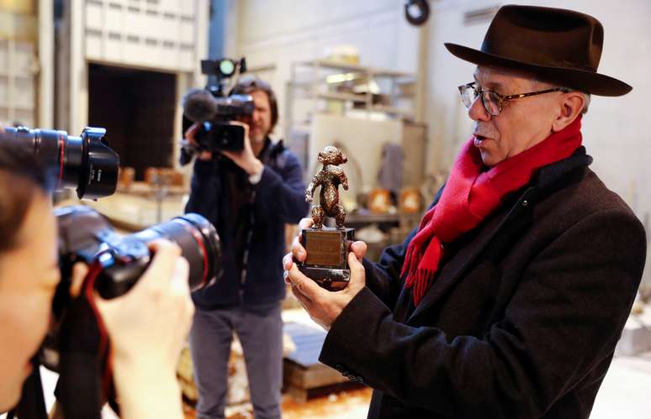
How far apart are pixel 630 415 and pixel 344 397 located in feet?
4.94

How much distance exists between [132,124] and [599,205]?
528 inches

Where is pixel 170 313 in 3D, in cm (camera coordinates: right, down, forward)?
(-18, 12, 71)

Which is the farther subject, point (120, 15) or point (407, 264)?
point (120, 15)

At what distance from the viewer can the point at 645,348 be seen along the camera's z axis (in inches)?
170

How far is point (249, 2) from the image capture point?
1094 cm

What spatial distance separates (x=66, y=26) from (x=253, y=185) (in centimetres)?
598

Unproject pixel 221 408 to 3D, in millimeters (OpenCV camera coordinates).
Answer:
(-408, 784, 2436)

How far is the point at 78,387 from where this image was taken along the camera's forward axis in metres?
0.70

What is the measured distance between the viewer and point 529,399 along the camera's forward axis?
1.08m

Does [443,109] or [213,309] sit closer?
[213,309]

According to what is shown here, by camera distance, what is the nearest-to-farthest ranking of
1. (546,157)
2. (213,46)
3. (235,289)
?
(546,157)
(235,289)
(213,46)

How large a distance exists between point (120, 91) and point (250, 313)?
12790mm

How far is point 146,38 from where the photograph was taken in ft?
24.2

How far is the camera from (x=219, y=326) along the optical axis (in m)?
2.39

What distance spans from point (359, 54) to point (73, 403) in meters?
8.29

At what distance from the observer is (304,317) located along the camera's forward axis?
4645 millimetres

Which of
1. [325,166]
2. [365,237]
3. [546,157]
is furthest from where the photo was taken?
[365,237]

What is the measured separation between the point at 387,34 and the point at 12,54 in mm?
4633

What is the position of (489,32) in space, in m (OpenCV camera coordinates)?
(0.35, -0.37, 1.31)

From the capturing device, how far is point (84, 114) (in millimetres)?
7203

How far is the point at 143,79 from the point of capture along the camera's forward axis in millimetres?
13117

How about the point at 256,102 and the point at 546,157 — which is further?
the point at 256,102
